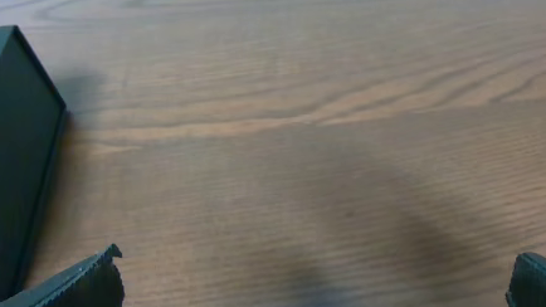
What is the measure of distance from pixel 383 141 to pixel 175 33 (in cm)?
25.8

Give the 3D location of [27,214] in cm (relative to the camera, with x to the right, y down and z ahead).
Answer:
(-16.2, 4.0, 28.7)

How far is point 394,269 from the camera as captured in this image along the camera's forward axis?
0.237m

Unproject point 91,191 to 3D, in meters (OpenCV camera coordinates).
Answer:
(-0.128, 0.027, 0.304)

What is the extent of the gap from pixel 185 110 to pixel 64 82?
0.132 m

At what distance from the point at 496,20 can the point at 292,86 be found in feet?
0.765

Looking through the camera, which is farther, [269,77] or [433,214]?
[269,77]

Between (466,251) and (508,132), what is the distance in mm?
115

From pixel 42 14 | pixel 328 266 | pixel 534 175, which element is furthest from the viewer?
pixel 42 14

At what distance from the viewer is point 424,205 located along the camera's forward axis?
264mm

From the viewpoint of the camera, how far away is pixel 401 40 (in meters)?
0.392

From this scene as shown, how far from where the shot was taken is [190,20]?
0.455 meters

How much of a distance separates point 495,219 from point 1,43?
348mm

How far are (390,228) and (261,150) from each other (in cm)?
11.3

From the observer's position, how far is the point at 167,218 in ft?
0.922

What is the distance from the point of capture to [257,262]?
0.826ft

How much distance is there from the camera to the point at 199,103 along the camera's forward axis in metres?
0.358

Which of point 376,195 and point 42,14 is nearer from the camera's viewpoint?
point 376,195

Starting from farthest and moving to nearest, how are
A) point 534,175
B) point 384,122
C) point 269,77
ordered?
point 269,77 > point 384,122 > point 534,175

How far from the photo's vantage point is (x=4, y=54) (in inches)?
11.33

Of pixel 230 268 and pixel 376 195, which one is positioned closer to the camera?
pixel 230 268

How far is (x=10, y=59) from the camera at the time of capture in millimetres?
294

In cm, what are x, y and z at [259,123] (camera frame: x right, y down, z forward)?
(-1.0, -2.4, 33.3)
